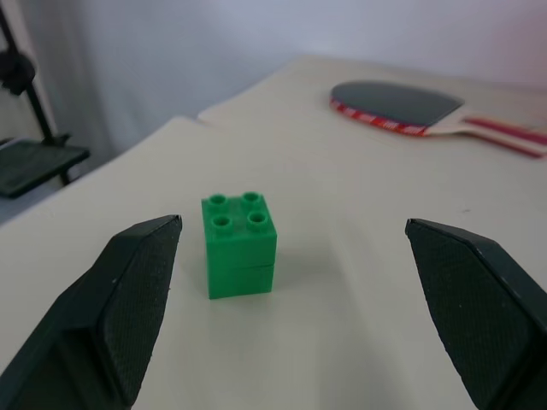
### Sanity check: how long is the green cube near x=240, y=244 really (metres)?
About 0.045 m.

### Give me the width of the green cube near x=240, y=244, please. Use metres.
About 0.029 m.

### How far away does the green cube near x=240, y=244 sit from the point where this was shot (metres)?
About 0.138 m.

